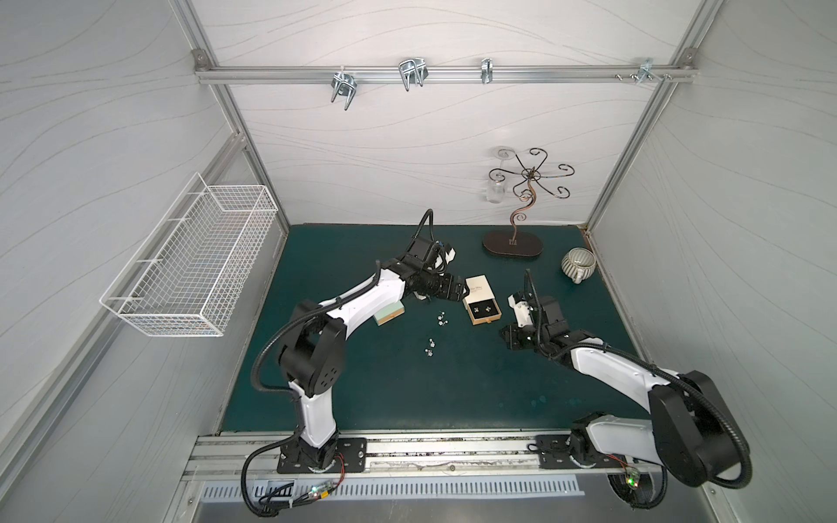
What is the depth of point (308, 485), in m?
0.71
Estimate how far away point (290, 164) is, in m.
1.04
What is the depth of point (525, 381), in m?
0.86
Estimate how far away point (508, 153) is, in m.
0.99
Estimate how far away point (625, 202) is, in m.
1.08
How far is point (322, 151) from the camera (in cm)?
104.3
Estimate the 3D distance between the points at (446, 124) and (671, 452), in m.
0.86
